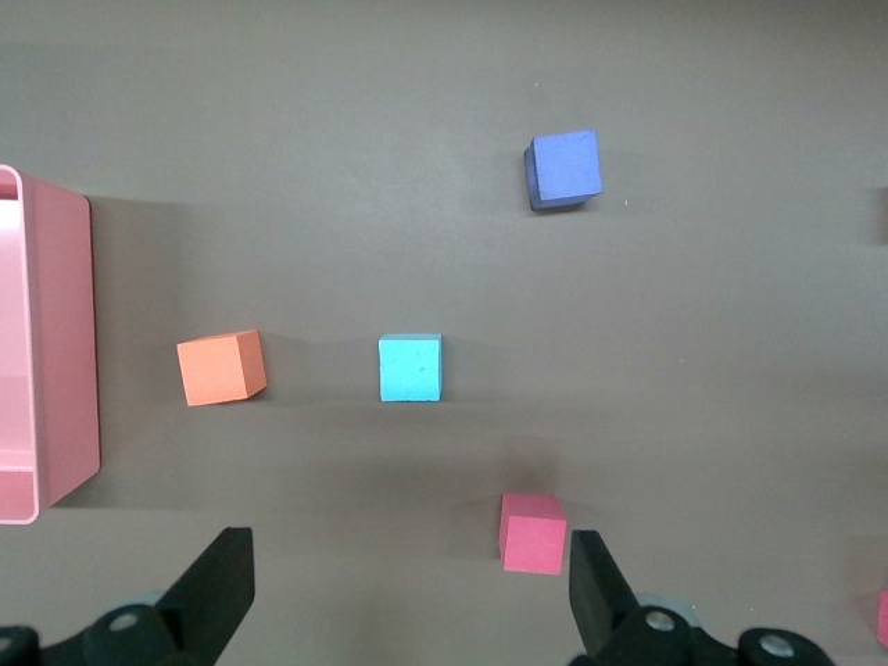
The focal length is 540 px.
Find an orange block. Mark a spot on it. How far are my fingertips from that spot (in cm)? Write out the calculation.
Where the fingertips would meet: pixel (414, 542), depth ≈ 16.4 cm
Orange block: pixel (221, 369), depth ≈ 52.2 cm
Ahead = object depth − fingertip depth = 52.2 − 16.4 = 35.8 cm
Right of the fingertips ≈ -21.1 cm
Down from the fingertips ≈ -3.2 cm
Distance = √(ahead² + right² + down²) = √(35.8² + (-21.1)² + (-3.2)²) = 41.7 cm
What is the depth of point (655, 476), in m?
0.596
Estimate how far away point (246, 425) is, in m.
0.591
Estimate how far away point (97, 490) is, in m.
0.602
